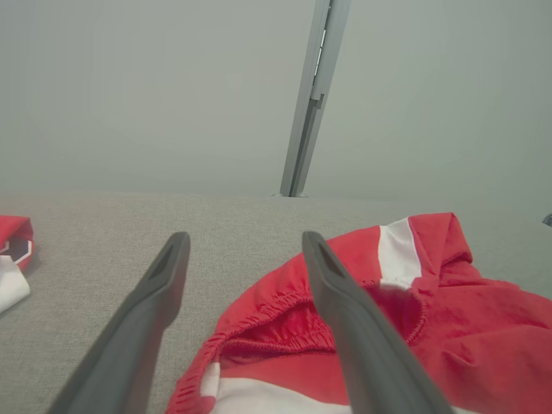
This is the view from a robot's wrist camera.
**Question:** From this vantage point, how far off is the shorts at (486, 345)?
**Answer:** 180 mm

**Question:** What depth would a depth sensor at the camera report for pixel (325, 177)?
**Answer:** 771 mm

**Question:** For this image, determine the depth of pixel (525, 75).
**Answer:** 748 mm

**Question:** what depth is pixel (533, 305) at
**Answer:** 215 mm

**Question:** What's the range from the camera to pixel (215, 321)?
**Answer:** 210 mm

**Question:** I need to know: is pixel (300, 341) over 130 mm from the camera?
**Answer:** yes

**Question:** Am I right that pixel (213, 364) is closer to the camera than pixel (73, 184), or not?
**Answer:** yes

